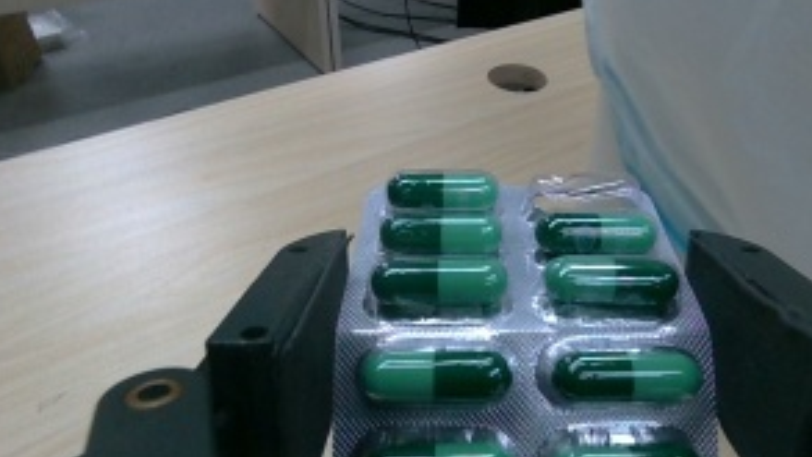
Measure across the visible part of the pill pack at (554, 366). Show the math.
Real size ≈ 5.4 cm
Opposite edges: (336, 366), (710, 366)
Size in pixels = 710 − 336 = 374 px
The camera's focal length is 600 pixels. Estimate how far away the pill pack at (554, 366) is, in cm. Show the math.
Distance = focal length × real size / size in pixels = 600 × 5.4 / 374 = 8.7 cm
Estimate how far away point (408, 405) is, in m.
0.083
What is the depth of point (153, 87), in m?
1.614
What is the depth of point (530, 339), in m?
0.086
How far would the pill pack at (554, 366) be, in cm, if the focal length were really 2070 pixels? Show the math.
Distance = focal length × real size / size in pixels = 2070 × 5.4 / 374 = 29.9 cm
